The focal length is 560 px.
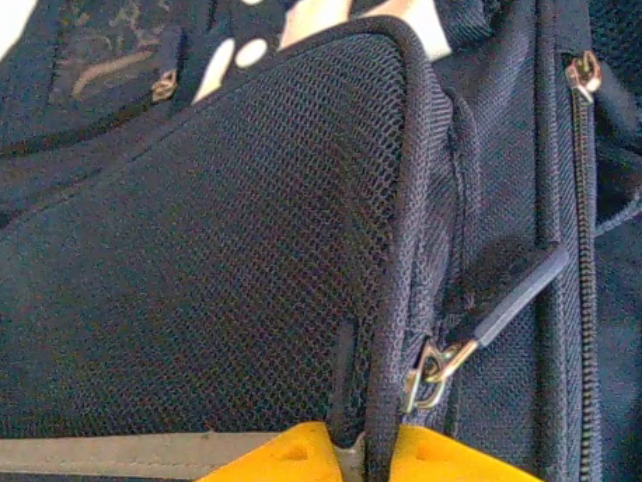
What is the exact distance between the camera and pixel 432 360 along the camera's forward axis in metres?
0.098

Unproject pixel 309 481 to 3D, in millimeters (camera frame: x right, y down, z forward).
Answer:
(-2, 31, 71)

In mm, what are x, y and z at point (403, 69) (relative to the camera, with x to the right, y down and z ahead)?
(17, -35, 113)

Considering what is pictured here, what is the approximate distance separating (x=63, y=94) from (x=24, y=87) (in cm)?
3.1

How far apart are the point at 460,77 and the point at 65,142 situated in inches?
8.37

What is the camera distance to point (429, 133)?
10.7 centimetres

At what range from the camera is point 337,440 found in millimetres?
84

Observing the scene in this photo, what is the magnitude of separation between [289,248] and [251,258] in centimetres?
1.2

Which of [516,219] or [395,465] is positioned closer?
[395,465]

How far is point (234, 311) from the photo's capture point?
0.417 feet

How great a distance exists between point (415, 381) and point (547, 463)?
4.1 cm

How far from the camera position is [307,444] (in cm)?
8.2

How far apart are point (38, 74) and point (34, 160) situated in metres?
0.056

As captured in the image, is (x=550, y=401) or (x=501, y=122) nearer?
(x=550, y=401)

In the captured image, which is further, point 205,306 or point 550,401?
point 205,306

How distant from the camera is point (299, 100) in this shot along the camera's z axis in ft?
0.431

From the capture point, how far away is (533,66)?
0.474 feet

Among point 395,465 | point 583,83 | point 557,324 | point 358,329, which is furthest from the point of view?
point 583,83

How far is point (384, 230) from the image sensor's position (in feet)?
0.323

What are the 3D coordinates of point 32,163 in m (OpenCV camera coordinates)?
(-0.146, -0.039, 0.285)

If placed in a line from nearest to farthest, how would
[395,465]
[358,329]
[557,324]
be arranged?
[395,465] < [358,329] < [557,324]

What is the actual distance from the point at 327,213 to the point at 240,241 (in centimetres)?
2.7

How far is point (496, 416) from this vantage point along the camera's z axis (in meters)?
0.116
